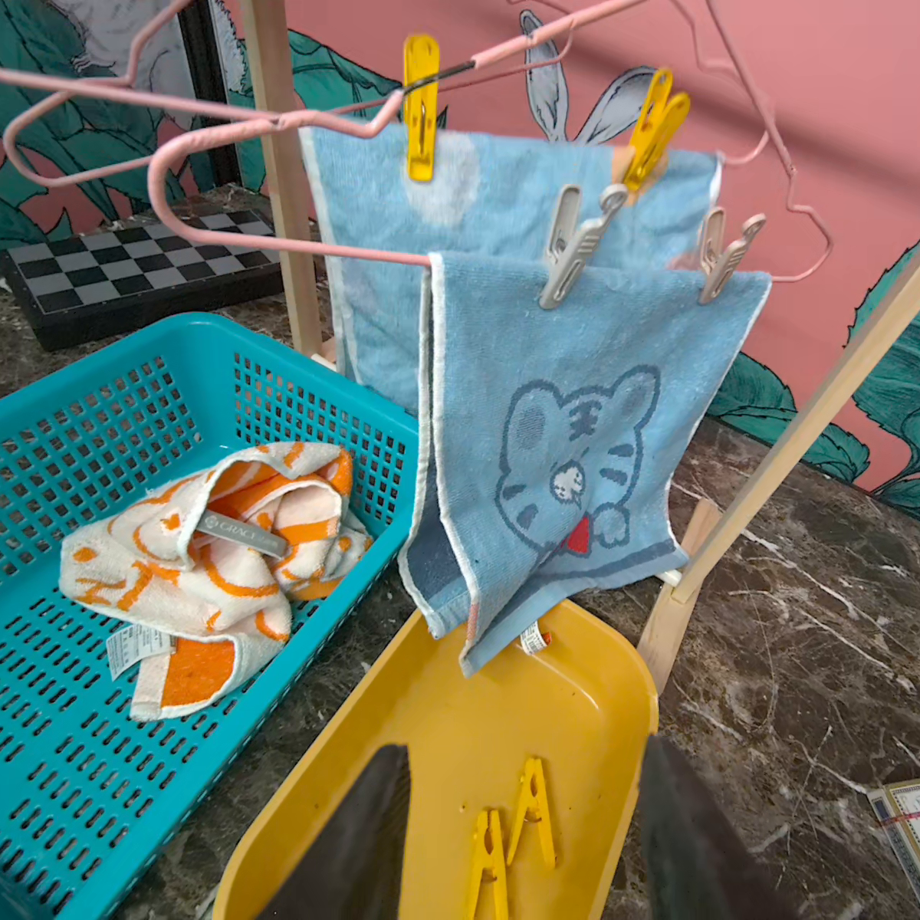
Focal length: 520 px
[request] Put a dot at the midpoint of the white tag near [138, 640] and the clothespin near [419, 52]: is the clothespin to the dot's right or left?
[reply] right
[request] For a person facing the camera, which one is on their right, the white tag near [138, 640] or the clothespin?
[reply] the white tag
